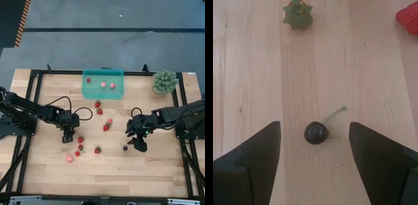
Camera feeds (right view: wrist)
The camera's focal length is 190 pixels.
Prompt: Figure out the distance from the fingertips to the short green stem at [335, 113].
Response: 104 mm

